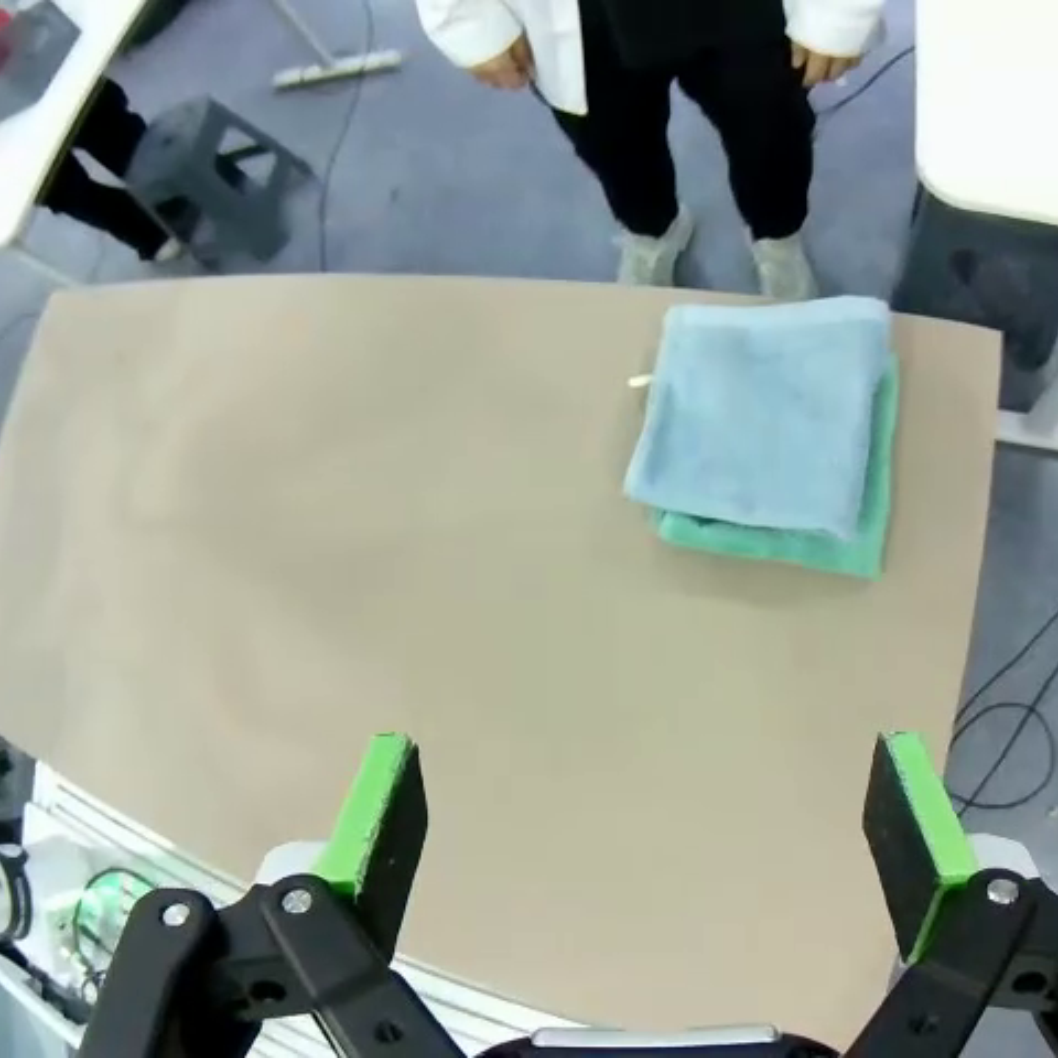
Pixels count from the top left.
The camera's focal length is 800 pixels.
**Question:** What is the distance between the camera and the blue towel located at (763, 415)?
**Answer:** 58.3 cm

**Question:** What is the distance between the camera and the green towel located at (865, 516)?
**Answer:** 55.9 cm

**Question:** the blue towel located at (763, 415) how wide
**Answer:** 16.9 cm

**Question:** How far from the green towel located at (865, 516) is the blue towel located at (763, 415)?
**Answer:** 10.6 cm

